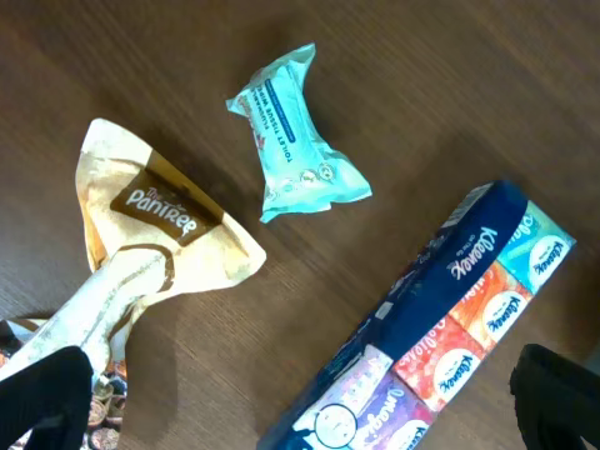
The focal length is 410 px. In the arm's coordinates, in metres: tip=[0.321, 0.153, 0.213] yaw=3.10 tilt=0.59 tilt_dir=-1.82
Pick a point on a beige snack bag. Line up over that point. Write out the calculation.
Beige snack bag: pixel (171, 249)
Spot straight below the gripper: (278, 303)
Error right in the picture ~ -0.074 m
Error up in the picture ~ 0.038 m
Picture right, in the arm's axes = (cos(yaw), sin(yaw)) = (cos(3.10), sin(3.10)) = (-0.999, 0.042)
Picture up, in the arm's axes = (-sin(yaw), cos(yaw)) = (-0.042, -0.999)
Move = error right * picture right + error up * picture up = -0.074 * (-0.999, 0.042) + 0.038 * (-0.042, -0.999) = (0.072, -0.041) m
New position = tip + move = (0.321, 0.153) + (0.072, -0.041) = (0.393, 0.112) m
Length of the move = sqrt(0.072**2 + (-0.041)**2) = 0.083 m
Lined up to begin with (within 0.02 m)? 0.083 >= 0.02, so no
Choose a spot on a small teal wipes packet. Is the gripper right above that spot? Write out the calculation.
Small teal wipes packet: pixel (313, 179)
Spot straight below the gripper: (278, 303)
Error right in the picture ~ 0.020 m
Error up in the picture ~ 0.087 m
Picture right, in the arm's axes = (cos(yaw), sin(yaw)) = (cos(3.10), sin(3.10)) = (-0.999, 0.042)
Picture up, in the arm's axes = (-sin(yaw), cos(yaw)) = (-0.042, -0.999)
Move = error right * picture right + error up * picture up = 0.020 * (-0.999, 0.042) + 0.087 * (-0.042, -0.999) = (-0.024, -0.086) m
New position = tip + move = (0.321, 0.153) + (-0.024, -0.086) = (0.297, 0.067) m
Length of the move = sqrt((-0.024)**2 + (-0.086)**2) = 0.089 m
Lined up (within 0.02 m)? 0.089 >= 0.02, so no
